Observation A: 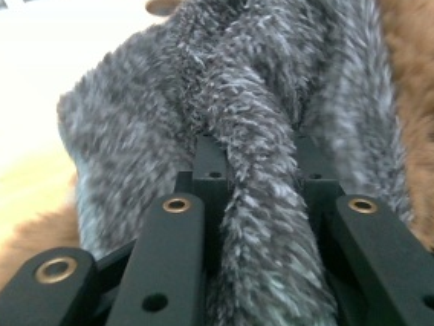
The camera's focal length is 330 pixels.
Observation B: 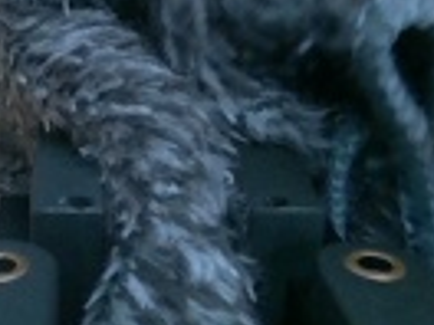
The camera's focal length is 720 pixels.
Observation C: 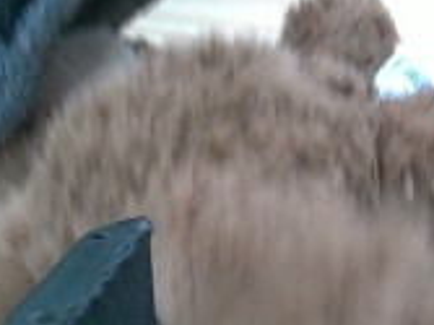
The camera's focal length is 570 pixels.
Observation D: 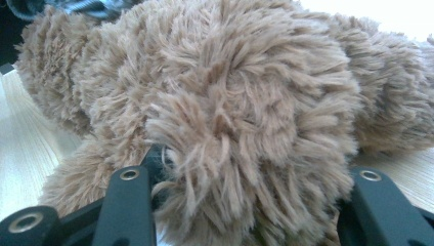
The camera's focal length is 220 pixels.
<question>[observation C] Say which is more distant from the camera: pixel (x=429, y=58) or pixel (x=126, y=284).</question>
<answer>It's pixel (x=429, y=58).</answer>
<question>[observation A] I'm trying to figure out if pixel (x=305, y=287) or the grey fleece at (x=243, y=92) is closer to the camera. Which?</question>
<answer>The closer one is pixel (x=305, y=287).</answer>
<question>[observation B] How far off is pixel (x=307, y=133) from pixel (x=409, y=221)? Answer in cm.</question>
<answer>It comes to 1.8 centimetres.</answer>
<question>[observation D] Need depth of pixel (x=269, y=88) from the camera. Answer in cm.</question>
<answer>Maybe 7.2 centimetres.</answer>
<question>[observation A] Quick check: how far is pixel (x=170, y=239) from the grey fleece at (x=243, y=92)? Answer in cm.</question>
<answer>Around 5.0 centimetres.</answer>
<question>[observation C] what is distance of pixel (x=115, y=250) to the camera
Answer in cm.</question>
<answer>Maybe 8.8 centimetres.</answer>
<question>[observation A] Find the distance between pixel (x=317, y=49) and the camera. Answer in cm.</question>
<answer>Close to 10.8 centimetres.</answer>
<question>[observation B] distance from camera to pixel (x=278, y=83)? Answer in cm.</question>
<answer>9.9 centimetres, roughly.</answer>
